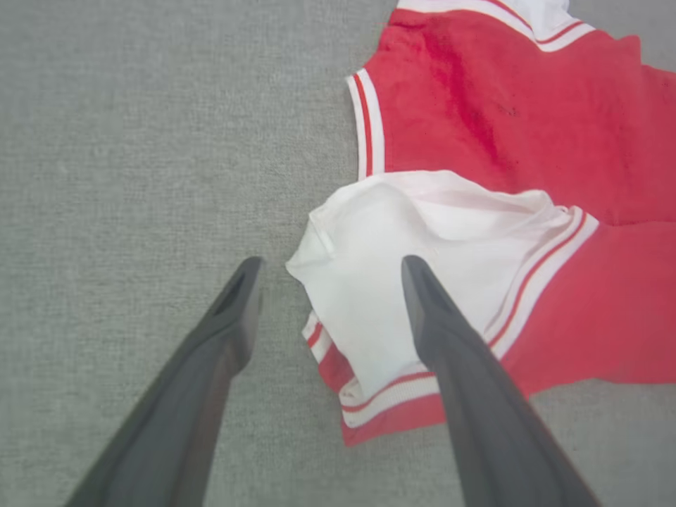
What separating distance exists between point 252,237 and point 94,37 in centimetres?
16.0

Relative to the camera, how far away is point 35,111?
18.1 cm

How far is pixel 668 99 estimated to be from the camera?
0.23 m

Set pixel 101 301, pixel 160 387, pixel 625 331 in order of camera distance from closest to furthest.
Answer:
1. pixel 160 387
2. pixel 101 301
3. pixel 625 331

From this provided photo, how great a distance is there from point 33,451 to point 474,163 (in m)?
0.26

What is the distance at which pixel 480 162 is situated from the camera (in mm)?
199

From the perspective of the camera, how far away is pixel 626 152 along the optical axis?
21.8 cm

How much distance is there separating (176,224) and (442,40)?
19.5cm

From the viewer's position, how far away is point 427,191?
0.556 feet

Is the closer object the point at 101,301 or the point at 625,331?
the point at 101,301

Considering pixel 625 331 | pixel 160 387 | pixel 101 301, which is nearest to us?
pixel 160 387

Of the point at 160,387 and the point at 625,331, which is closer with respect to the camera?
the point at 160,387

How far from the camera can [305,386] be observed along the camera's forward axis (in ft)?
0.54

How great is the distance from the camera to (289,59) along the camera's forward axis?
211 millimetres

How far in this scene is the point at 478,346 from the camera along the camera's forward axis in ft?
0.24

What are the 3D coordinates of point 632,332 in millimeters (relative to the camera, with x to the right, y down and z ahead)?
(166, 45, 187)

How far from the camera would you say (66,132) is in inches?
7.06

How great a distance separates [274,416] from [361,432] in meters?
0.04

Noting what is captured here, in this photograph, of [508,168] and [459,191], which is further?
[508,168]

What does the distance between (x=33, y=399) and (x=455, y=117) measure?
25.8 centimetres

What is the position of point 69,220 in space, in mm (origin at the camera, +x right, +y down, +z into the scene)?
(-131, -16, 167)

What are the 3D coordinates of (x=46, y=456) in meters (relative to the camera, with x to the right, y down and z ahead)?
(-0.123, 0.086, 0.144)

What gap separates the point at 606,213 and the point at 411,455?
0.18 m
